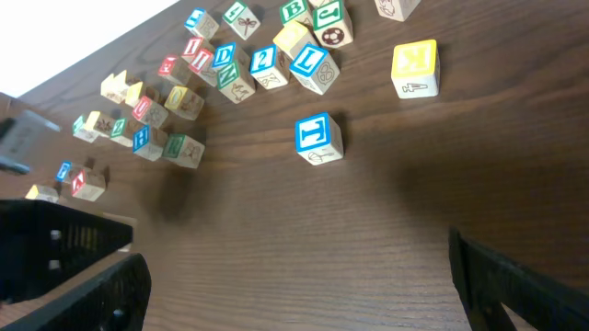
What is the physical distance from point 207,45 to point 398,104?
0.872 feet

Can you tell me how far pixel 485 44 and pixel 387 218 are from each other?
0.154 metres

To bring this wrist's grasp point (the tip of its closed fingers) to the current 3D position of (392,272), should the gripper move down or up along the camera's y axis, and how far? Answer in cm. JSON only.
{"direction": "down", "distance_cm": 4.0}

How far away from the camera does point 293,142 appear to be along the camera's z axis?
0.939 feet

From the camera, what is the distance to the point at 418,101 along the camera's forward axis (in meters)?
0.238

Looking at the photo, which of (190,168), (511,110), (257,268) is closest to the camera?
(511,110)

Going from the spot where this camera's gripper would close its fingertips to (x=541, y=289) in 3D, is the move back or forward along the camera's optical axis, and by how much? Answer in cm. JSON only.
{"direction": "back", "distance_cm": 3.3}

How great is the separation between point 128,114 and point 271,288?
1.239ft

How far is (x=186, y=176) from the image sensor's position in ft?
1.136

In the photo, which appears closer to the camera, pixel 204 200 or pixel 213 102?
pixel 204 200

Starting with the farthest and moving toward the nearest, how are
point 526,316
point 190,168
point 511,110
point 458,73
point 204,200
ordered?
point 190,168
point 204,200
point 458,73
point 511,110
point 526,316

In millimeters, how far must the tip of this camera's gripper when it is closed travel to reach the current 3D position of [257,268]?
174

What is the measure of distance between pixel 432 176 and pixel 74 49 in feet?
2.554

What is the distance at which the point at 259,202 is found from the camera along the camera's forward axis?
28.1 centimetres

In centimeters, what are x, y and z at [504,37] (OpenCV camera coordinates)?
(16.1, -9.5, 22.2)

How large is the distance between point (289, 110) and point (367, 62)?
87 millimetres

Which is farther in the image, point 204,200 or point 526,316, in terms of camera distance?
point 204,200

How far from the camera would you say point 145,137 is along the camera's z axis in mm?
362

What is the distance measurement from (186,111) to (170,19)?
256 mm

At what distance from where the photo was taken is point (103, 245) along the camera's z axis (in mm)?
242

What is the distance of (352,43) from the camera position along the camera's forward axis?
0.294 metres

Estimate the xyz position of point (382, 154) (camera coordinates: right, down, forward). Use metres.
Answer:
(0.072, -0.008, 0.238)

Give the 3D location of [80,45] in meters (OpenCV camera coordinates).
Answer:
(-0.459, -0.258, 0.643)

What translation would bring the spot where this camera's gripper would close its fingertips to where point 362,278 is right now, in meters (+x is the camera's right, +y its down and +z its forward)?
(0.051, 0.047, 0.117)

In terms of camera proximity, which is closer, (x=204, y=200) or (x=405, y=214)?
(x=405, y=214)

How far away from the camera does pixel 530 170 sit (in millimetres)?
185

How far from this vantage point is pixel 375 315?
0.200 m
